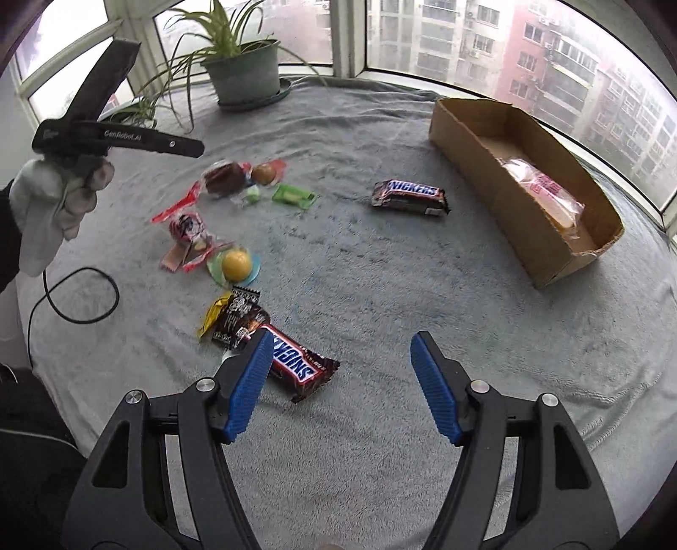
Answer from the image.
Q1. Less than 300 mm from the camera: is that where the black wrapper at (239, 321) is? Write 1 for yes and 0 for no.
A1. 1

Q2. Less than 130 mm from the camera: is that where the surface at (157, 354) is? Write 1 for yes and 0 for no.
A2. 0

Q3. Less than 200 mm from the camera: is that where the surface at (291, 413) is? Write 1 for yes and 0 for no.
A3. 1

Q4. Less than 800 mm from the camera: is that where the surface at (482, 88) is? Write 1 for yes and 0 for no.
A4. 1

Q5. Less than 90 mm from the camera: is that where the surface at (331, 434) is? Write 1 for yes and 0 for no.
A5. 0

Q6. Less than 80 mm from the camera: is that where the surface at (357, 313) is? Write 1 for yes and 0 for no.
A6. 0

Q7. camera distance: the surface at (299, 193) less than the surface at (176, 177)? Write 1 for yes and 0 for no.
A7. 1

